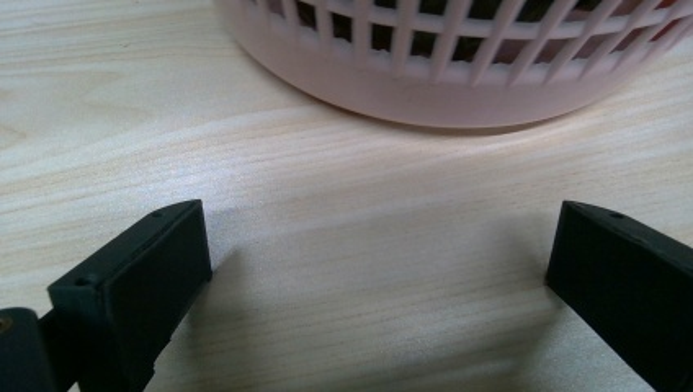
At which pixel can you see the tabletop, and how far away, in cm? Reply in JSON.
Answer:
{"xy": [368, 203], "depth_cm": 11.4}

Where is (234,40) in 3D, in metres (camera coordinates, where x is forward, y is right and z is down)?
(0.146, -0.046, -0.065)

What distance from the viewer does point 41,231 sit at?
4.35 inches

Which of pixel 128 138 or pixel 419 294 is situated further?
pixel 128 138

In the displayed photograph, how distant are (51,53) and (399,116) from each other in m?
0.143

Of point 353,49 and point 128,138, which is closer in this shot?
point 353,49

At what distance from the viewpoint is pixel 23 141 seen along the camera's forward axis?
12.5 centimetres

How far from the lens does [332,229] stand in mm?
110

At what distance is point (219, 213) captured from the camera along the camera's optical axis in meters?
0.114

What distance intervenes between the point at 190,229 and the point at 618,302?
92 mm

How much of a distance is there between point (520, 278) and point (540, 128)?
58 mm

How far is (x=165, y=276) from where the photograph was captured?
72 millimetres

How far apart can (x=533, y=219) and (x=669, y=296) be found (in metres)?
0.052

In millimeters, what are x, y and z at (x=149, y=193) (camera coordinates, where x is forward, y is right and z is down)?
(117, -65, -1)

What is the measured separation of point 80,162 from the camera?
12.1 centimetres

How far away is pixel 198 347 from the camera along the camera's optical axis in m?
0.097

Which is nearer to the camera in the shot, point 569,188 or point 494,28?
point 494,28

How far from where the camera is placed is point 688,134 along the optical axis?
0.408ft
